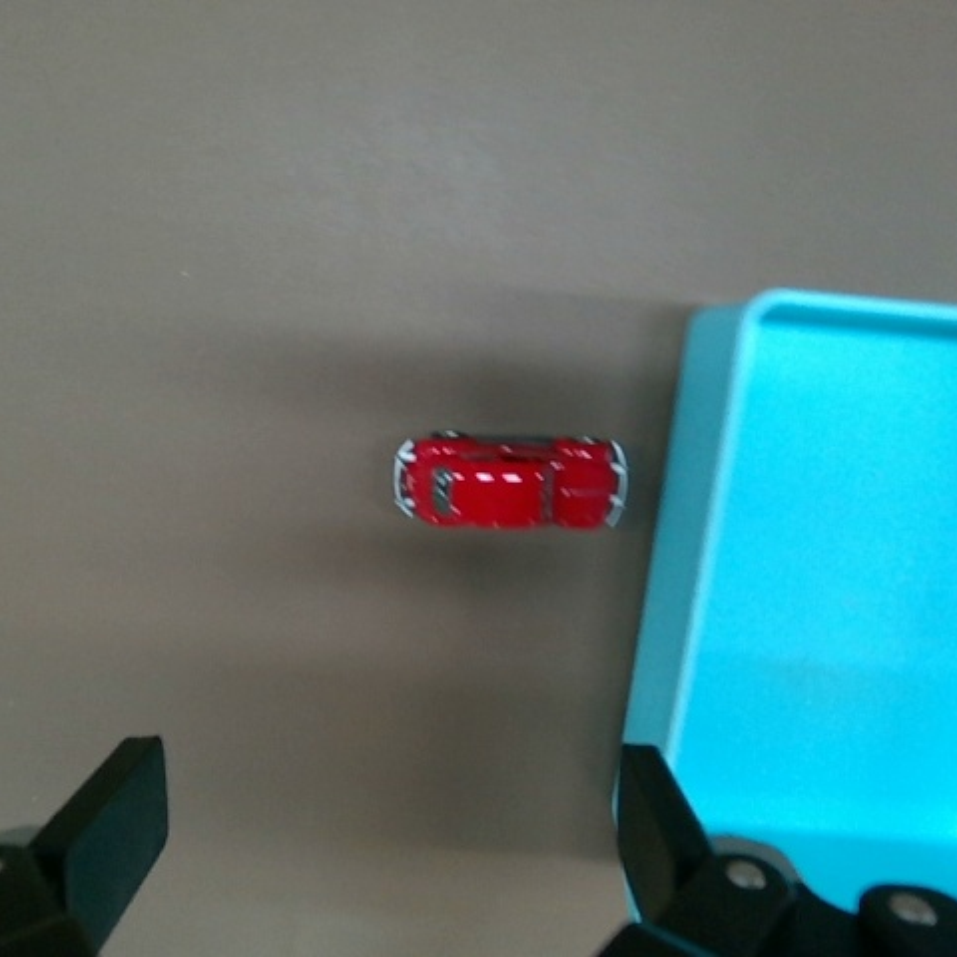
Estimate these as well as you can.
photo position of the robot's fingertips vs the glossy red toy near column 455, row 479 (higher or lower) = lower
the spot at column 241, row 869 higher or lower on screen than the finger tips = lower
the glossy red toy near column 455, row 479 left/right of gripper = right
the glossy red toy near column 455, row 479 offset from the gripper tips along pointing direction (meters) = 0.212
